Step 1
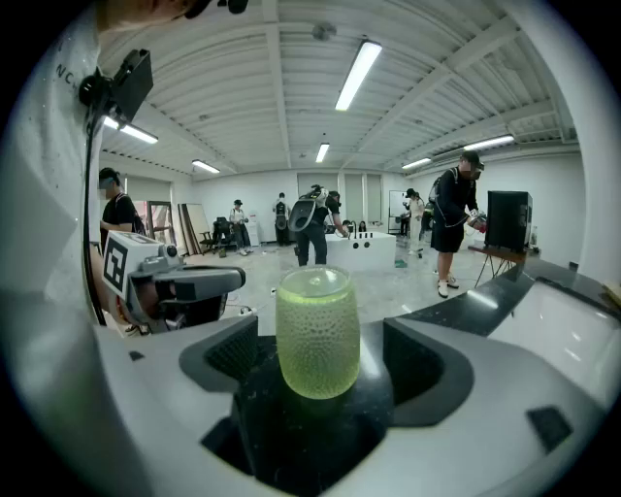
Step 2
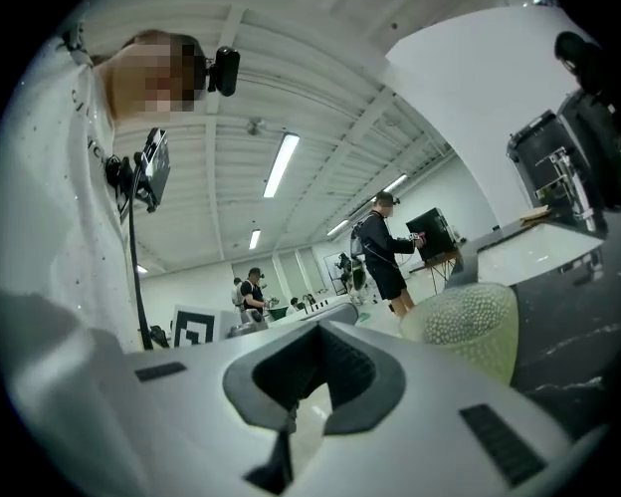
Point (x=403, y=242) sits 1.3 m from the camera.
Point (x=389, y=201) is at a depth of 1.5 m.
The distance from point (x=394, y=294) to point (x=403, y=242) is 0.5 m.
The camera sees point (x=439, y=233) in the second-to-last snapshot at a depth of 1.4 m.
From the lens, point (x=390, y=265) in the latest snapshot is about 1.3 m away.
